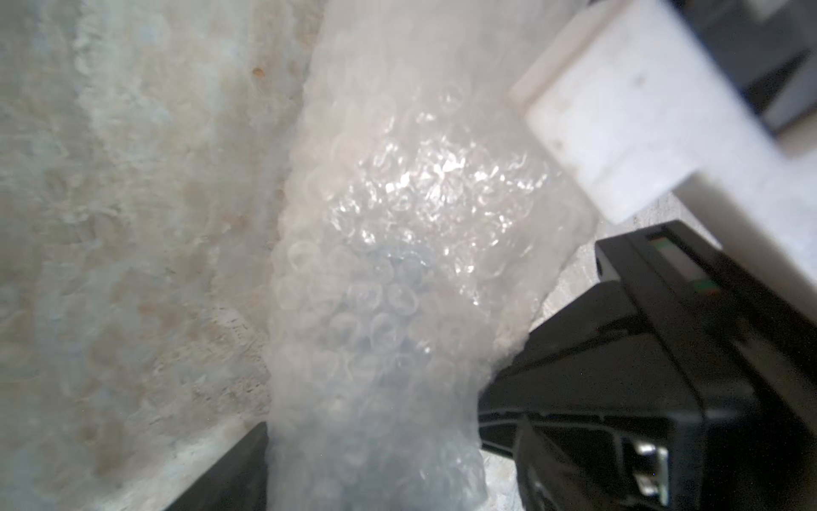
Query: Need to align with the bubble wrap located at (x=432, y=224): what's my horizontal and vertical correction? I need it in centimeters. Answer in JSON. Positive means right and down.
Result: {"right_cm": 0.7, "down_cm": -6.4}
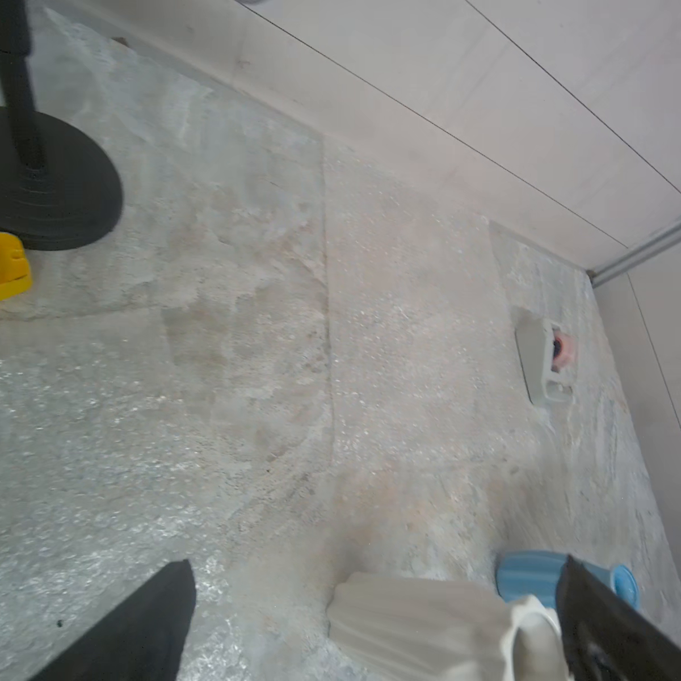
Query: Need to align with the blue vase: what's my horizontal and vertical correction? I need it in centimeters. Answer in JSON. Use signs: + is right and down.
Result: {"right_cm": 15.0, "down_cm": 27.2}
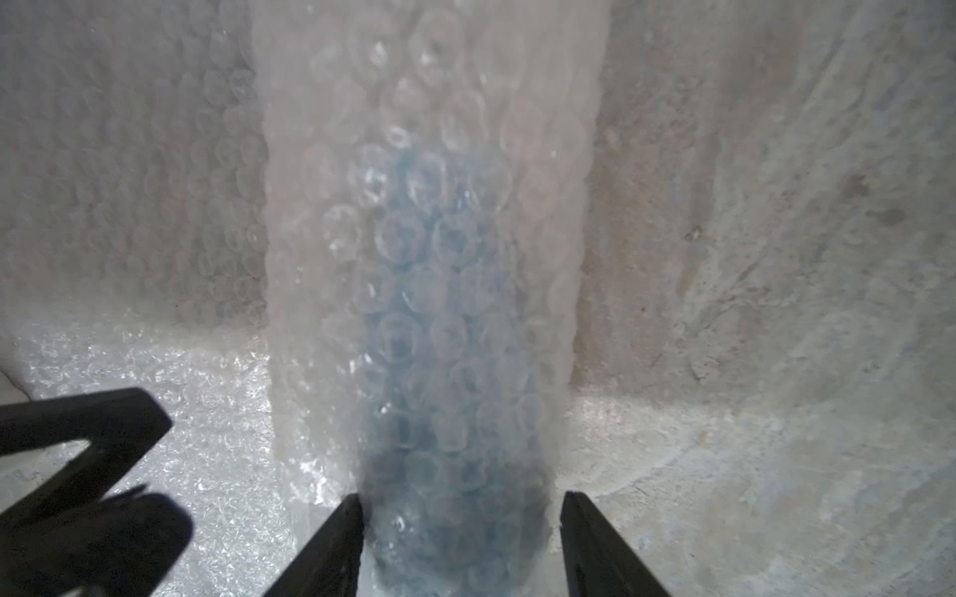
Query: Need to align with the bubble wrap sheet located at (x=260, y=113): what's my horizontal and vertical correction? I need it in centimeters. Answer in JSON. Use signs: + is right and down.
Result: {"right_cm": -7.4, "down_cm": -9.4}
